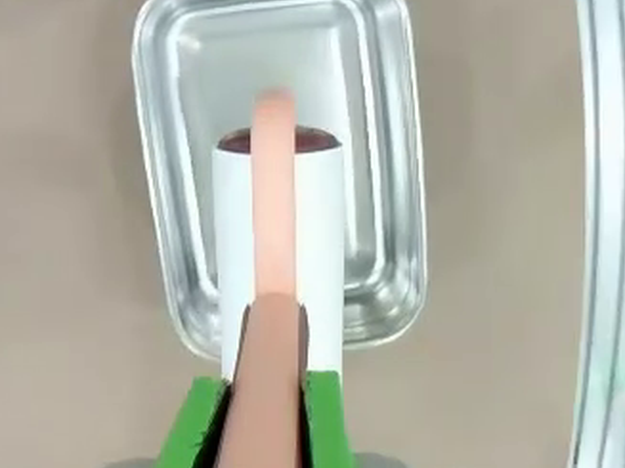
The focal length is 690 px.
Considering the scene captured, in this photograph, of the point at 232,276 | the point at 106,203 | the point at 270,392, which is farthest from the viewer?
the point at 106,203

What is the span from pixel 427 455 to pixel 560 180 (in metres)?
0.19

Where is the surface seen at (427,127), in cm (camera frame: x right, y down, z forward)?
(6.4, -5.9, 37.8)

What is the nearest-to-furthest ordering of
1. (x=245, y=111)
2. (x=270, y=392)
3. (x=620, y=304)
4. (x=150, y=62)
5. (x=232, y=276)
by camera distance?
(x=270, y=392) < (x=232, y=276) < (x=150, y=62) < (x=245, y=111) < (x=620, y=304)

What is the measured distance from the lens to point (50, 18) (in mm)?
339

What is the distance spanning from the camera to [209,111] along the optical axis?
12.79 inches

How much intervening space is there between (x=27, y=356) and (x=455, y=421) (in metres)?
0.27

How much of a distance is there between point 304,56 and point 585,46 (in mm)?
311

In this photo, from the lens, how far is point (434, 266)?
39.9 cm

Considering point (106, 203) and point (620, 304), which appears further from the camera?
point (620, 304)

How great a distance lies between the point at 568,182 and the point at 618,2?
0.23 metres

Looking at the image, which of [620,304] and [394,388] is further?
[620,304]

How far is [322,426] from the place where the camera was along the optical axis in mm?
127

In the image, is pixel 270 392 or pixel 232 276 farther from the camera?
pixel 232 276

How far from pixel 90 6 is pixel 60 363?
0.681 feet

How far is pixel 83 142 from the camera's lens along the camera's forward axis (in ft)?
1.18

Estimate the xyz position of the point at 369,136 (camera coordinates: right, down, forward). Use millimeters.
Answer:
(29, -48, 343)

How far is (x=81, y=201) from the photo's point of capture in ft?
1.20

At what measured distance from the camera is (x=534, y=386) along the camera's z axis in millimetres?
430

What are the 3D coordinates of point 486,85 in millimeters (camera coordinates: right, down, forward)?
(98, -83, 375)

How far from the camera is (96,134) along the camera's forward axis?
0.36 metres

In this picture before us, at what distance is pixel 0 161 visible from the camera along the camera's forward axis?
35.6cm

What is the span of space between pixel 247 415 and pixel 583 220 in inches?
12.95
